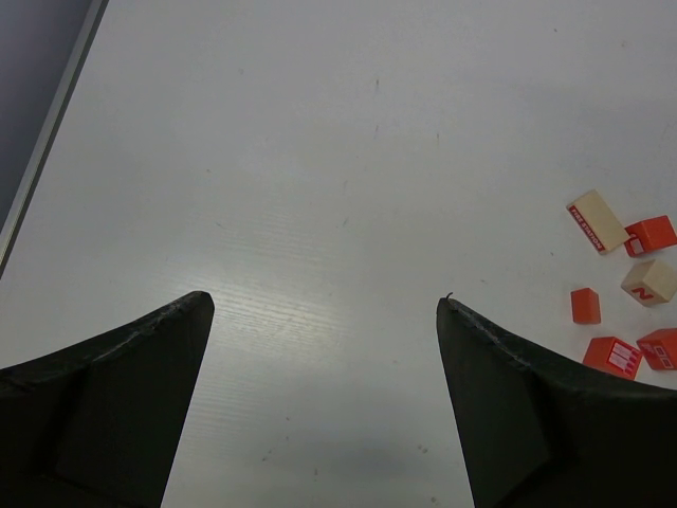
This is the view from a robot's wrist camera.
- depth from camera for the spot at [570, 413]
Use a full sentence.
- Seen from the camera, the spot at [570, 413] lies at a depth of 6.3 cm.
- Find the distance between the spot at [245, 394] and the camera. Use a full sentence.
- The depth of the spot at [245, 394] is 35.1 cm.
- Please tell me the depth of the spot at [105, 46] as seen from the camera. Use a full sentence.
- In camera coordinates, the spot at [105, 46] has a depth of 42.1 cm.
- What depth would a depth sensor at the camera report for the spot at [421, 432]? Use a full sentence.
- From the lens, the spot at [421, 432] is about 35.5 cm away.
